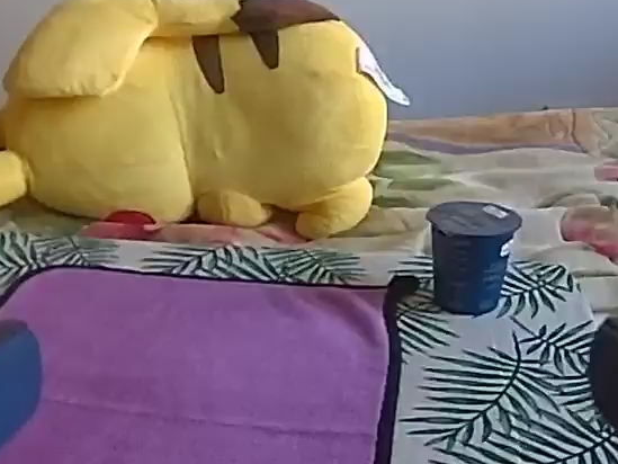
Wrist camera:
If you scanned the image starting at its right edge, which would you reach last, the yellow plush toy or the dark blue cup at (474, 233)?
the yellow plush toy
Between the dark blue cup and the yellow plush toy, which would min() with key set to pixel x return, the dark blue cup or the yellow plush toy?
the yellow plush toy
